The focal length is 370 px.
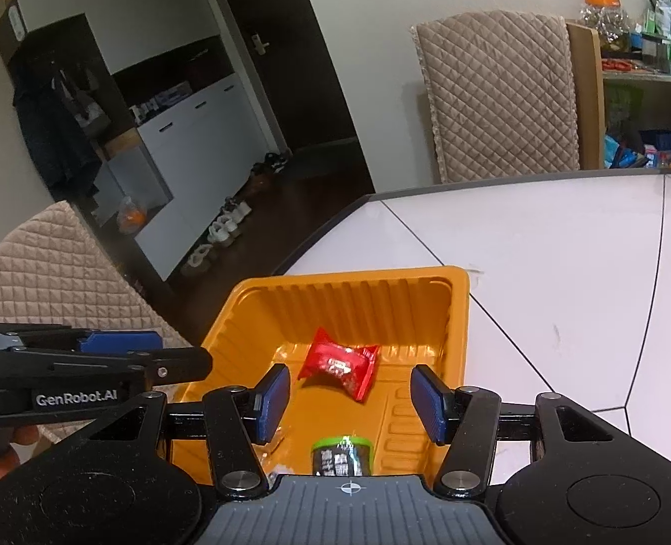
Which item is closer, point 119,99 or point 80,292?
point 80,292

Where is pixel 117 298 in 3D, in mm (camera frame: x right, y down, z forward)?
(-521, 57, 783)

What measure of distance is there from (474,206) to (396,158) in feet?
3.248

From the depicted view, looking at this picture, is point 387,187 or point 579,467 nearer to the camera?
point 579,467

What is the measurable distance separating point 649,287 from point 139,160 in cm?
227.9

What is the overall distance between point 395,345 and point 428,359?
0.033 metres

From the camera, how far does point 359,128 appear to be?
1329mm

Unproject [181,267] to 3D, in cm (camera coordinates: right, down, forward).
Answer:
(-93.8, -3.4, 213.8)

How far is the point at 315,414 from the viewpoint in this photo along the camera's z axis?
29.8 cm

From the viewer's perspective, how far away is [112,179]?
1.914m

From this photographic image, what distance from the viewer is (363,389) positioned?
290 millimetres

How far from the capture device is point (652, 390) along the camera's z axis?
0.199 m

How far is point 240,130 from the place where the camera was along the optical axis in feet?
8.840

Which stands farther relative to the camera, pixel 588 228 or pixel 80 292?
pixel 80 292

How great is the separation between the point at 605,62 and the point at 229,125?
249.7 centimetres

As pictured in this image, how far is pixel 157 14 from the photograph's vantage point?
1.845 meters

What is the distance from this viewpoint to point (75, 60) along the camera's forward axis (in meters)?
1.527

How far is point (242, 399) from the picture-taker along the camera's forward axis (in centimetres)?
9.5

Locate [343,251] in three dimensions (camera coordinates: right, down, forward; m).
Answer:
(0.010, -0.026, 0.469)

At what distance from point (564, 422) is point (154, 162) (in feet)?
7.479

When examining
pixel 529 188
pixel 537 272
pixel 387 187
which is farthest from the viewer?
pixel 387 187

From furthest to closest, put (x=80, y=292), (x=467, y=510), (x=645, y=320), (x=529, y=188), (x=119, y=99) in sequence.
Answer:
(x=119, y=99) > (x=80, y=292) > (x=529, y=188) > (x=645, y=320) > (x=467, y=510)

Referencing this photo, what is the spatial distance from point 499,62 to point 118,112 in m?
1.950
